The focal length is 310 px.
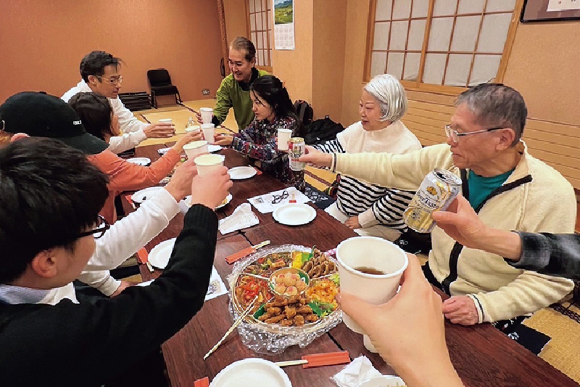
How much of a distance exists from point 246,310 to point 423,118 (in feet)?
14.2

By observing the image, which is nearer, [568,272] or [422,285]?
[422,285]

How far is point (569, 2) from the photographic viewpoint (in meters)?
2.88

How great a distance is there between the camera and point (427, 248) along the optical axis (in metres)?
2.33

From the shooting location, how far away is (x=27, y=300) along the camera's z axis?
0.68 meters

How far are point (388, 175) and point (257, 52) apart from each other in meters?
7.66

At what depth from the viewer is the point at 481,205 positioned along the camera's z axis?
4.04 feet

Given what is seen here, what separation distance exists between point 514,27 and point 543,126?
1.11m

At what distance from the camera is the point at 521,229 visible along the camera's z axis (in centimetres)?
114

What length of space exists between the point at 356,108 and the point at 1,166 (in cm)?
538

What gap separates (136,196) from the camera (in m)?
1.83

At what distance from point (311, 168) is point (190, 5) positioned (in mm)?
6826

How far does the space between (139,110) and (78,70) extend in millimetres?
1579

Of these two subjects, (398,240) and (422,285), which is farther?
(398,240)

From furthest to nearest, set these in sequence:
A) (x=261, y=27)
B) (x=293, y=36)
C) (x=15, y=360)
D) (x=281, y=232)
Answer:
(x=261, y=27), (x=293, y=36), (x=281, y=232), (x=15, y=360)

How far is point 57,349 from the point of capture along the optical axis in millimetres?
568

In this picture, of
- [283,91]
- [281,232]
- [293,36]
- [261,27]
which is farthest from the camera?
[261,27]

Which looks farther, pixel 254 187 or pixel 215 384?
pixel 254 187

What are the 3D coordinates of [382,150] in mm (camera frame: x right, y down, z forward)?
(590, -273, 1976)

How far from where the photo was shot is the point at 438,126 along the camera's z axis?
432cm

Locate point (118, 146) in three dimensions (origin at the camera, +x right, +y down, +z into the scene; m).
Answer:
(-1.38, -0.38, 2.49)

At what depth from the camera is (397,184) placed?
1.66 metres

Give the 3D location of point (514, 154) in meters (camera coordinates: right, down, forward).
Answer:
(0.87, -0.15, 1.20)
